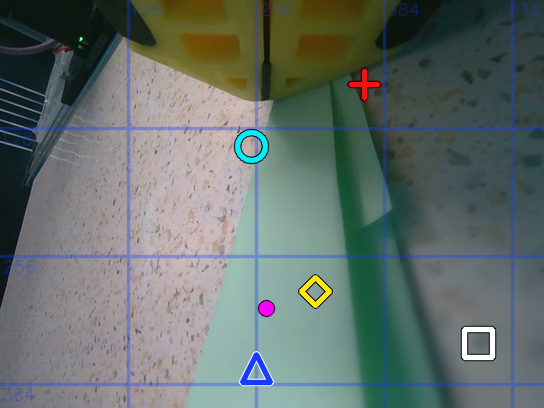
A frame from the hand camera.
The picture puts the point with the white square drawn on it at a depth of 46 mm.
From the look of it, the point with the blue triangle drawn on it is 68 mm from the camera.
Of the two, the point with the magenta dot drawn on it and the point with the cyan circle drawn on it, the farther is the point with the cyan circle drawn on it.
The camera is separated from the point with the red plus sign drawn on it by 72 mm.
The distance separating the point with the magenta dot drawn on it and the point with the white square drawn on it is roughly 39 mm.
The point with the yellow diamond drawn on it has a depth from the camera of 63 mm.
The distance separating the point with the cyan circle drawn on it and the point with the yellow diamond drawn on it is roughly 50 mm.
